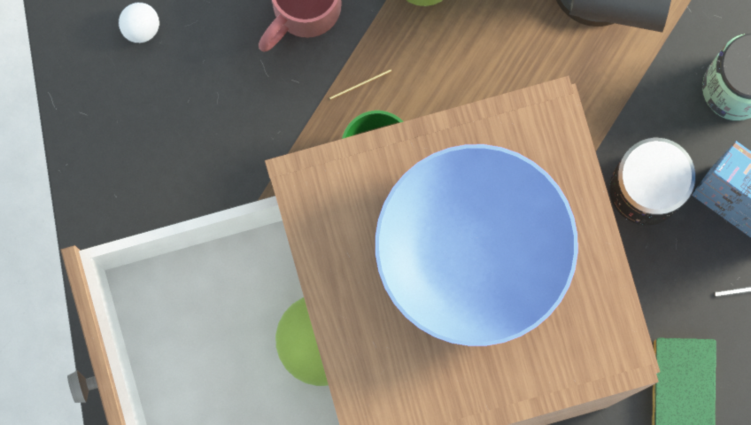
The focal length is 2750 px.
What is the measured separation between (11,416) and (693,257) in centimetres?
117.0

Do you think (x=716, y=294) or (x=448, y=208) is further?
(x=716, y=294)

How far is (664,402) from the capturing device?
269.6cm

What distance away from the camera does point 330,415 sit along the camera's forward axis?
7.797ft

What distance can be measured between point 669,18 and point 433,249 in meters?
0.635

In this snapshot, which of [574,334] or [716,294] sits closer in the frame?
[574,334]

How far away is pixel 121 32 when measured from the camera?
2.743 metres

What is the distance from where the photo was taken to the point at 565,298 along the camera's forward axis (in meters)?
2.226

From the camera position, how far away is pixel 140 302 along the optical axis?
2.388 m

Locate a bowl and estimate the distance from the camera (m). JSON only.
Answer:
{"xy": [476, 244], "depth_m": 2.227}

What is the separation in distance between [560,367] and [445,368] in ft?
0.303

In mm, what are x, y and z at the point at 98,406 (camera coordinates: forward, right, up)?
(2725, -274, -193)

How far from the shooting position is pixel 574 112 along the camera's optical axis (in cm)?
224.3

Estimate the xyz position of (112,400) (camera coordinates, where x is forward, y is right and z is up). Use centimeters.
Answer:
(223.5, -21.3, -15.3)

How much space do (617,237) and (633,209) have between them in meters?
0.429

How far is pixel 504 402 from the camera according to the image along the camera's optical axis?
7.274 ft

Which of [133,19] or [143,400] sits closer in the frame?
[143,400]

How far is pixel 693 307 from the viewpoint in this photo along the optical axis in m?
2.735
